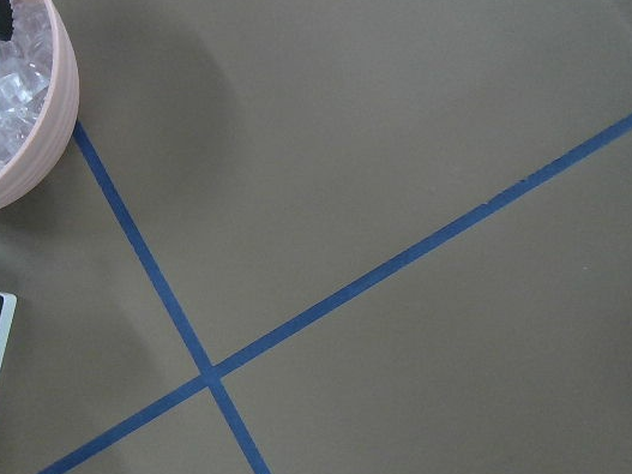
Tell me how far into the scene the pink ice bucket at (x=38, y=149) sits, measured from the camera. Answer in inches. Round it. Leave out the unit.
14
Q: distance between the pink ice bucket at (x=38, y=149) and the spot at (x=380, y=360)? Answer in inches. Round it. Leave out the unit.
11
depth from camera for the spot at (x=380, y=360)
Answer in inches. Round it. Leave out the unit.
16
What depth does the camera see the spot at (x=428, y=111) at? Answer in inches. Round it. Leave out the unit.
17
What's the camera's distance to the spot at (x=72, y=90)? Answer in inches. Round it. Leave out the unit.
15
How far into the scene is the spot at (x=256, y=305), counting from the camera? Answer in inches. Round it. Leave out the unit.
16
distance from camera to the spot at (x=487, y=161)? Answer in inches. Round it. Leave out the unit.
16
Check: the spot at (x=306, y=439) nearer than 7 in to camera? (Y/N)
N.
